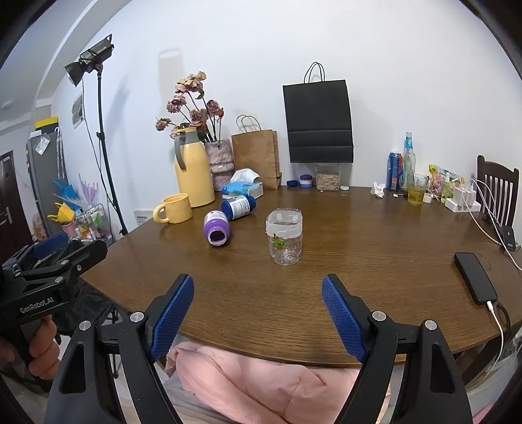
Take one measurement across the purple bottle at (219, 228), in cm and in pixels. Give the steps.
Real span ≈ 6.2 cm
Endpoints: (203, 228), (230, 228)
Span in the image = 230 - 203 = 27 px
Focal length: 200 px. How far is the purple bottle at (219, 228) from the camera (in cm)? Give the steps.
Depth = focal length · real span / span in the image = 200 · 6.2 / 27 = 45.9 cm
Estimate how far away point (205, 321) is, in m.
0.264
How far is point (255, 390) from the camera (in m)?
0.169
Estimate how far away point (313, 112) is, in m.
0.649
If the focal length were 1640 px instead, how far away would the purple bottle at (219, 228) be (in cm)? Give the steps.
Depth = focal length · real span / span in the image = 1640 · 6.2 / 27 = 376.6 cm
